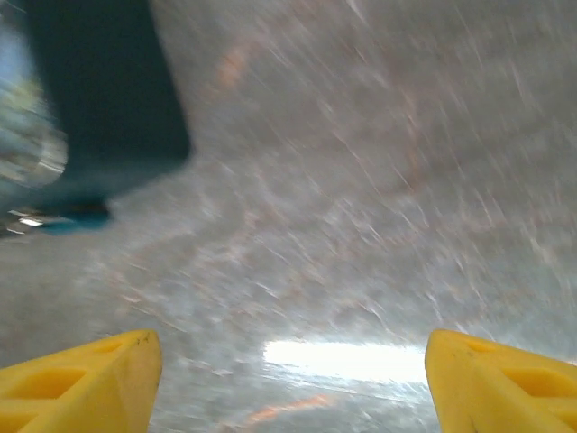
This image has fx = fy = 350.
* **farther object (the point at (0, 167) | the point at (211, 300)):** point at (211, 300)
* **the point at (239, 419) vs the point at (533, 275) farther:** point at (239, 419)
* **est. distance the point at (0, 167) to the point at (286, 420) (centimetres):** 17
* **the point at (19, 172) depth value (centimetres):** 12
* **the point at (286, 420)/the point at (82, 31) farther from lens:** point at (286, 420)
* **the point at (211, 300) → the point at (239, 419) length (centimetres):** 7
* **3D distance between the point at (19, 172) and the point at (82, 31) (centimetres):** 6
